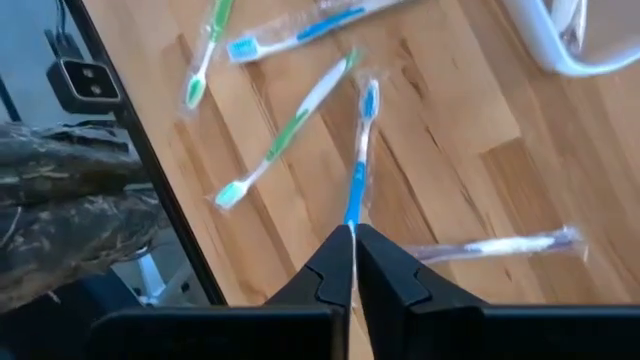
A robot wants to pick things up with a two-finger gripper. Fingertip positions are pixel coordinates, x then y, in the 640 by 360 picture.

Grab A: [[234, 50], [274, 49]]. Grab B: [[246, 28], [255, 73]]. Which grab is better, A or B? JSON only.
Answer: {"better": "B", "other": "slips"}

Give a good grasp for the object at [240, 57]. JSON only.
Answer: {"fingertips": [[249, 26], [258, 73]]}

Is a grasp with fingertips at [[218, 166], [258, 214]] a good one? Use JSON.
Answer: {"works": true}

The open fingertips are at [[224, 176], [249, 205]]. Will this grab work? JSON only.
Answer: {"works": true}

